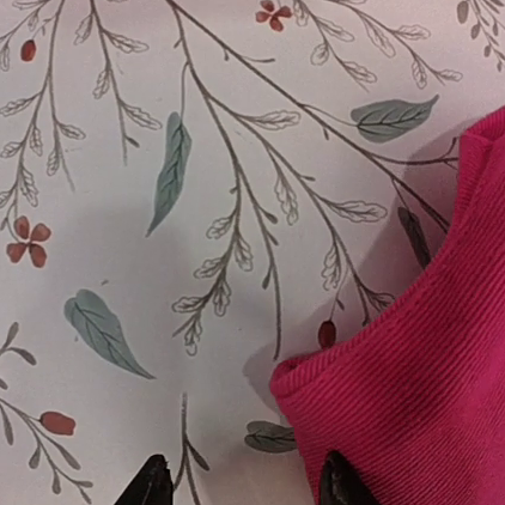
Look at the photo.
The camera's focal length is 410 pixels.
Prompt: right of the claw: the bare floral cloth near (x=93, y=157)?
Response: No

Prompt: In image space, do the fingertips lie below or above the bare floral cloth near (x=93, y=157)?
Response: Below

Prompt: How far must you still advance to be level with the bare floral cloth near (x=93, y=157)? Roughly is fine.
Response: About 5 cm

